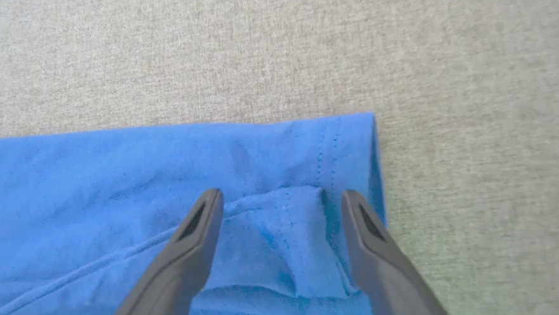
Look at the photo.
Need depth of the garment at (69, 184) from the camera. Tell me briefly.
Answer:
Depth: 14.8 cm.
Can you tell me which is farther away, pixel (532, 196) or pixel (169, 85)? Answer in a sentence.
Answer:
Pixel (169, 85) is further.
Give me the depth of pixel (378, 121). Tell me briefly.
Answer:
Estimated at 13.0 cm.
